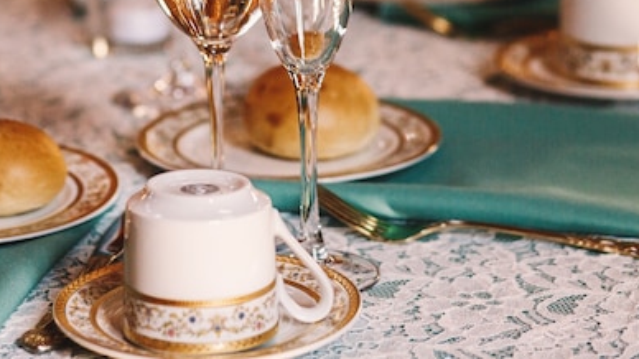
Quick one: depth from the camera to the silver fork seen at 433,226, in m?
1.27
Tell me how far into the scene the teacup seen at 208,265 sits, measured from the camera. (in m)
1.10
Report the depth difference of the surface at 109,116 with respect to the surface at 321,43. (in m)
0.30
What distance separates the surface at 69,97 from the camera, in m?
1.54
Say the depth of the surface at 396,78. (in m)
1.56
